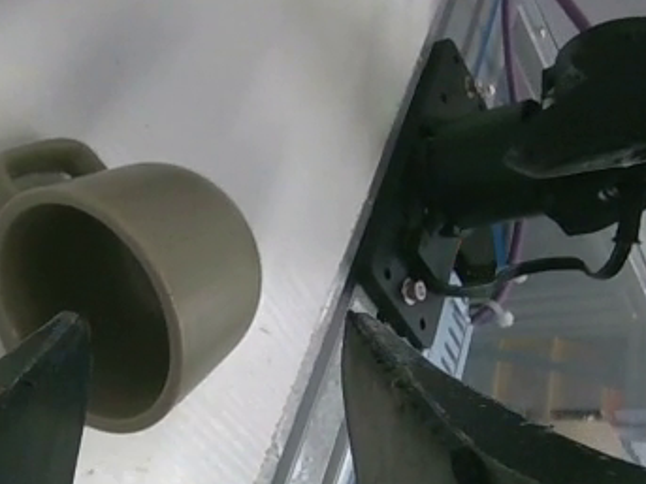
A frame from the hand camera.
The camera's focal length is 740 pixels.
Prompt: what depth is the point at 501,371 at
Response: 48.9 centimeters

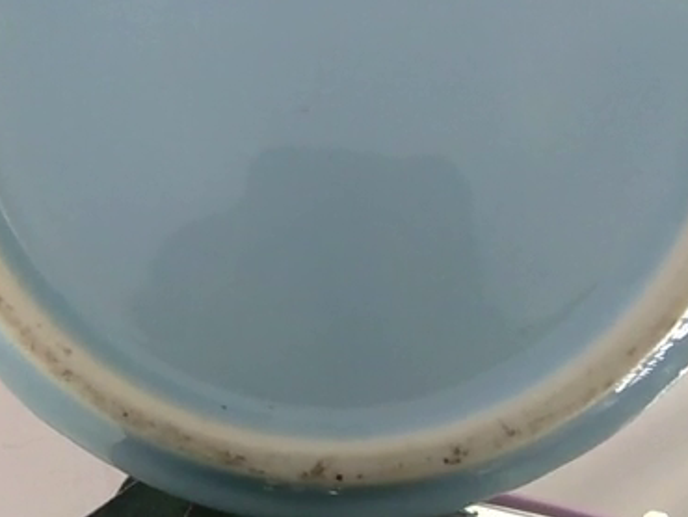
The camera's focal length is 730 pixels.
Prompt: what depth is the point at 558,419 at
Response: 7.7 centimeters

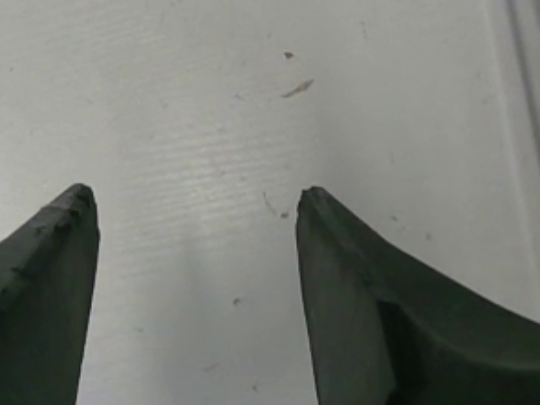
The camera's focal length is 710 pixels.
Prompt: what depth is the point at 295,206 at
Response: 32.0 centimeters

